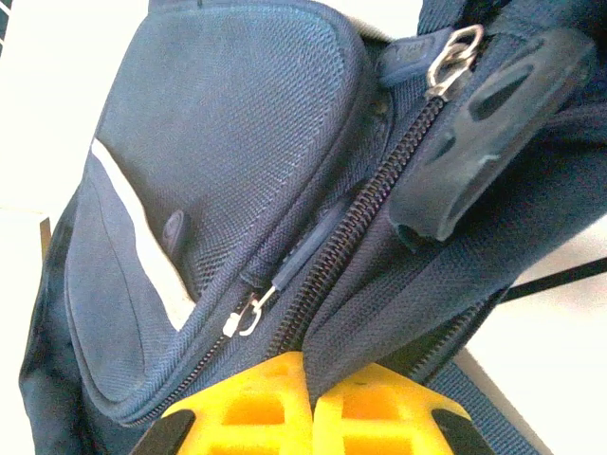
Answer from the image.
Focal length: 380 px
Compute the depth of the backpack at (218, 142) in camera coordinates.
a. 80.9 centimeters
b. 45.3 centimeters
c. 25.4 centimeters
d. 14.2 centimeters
d.
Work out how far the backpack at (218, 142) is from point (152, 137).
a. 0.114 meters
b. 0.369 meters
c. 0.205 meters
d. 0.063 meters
d.
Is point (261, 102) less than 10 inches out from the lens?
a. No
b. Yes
b.
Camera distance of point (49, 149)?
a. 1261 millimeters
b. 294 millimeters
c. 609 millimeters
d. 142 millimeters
c.
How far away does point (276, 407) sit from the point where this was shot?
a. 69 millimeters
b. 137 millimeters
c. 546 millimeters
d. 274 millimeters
a.
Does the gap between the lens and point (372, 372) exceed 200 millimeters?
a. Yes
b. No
b.
